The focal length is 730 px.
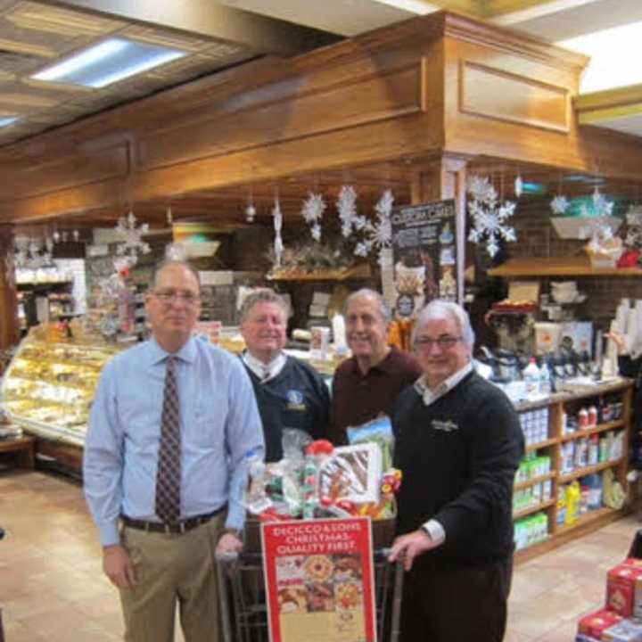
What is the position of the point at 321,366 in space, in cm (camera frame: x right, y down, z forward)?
(0, 32, 521)

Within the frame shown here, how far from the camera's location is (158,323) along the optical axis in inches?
95.5

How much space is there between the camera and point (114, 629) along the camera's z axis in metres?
3.87

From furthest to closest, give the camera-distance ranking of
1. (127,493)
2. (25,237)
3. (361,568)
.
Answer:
(25,237), (127,493), (361,568)

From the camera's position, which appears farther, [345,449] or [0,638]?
[0,638]

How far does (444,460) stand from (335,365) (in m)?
2.96

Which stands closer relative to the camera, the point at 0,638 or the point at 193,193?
the point at 0,638

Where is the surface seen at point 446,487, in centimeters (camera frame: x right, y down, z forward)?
(38, 50, 220)

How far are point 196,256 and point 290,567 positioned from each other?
842 cm

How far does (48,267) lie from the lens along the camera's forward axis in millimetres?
12969

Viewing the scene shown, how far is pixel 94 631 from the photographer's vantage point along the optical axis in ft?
12.6

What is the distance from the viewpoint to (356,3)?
3496 mm

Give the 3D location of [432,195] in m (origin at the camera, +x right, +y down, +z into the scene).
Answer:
(0.60, -0.68, 3.98)

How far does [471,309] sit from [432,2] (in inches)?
175

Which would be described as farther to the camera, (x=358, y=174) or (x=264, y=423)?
(x=358, y=174)

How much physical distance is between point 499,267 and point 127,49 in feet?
13.6

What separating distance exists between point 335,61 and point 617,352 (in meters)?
3.36

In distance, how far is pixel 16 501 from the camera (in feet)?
20.2

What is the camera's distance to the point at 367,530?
5.86ft

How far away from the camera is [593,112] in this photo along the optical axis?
15.2 ft

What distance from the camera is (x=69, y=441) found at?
6.54 m

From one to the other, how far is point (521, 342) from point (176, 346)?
5.19m

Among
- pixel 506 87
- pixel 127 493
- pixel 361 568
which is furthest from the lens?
pixel 506 87
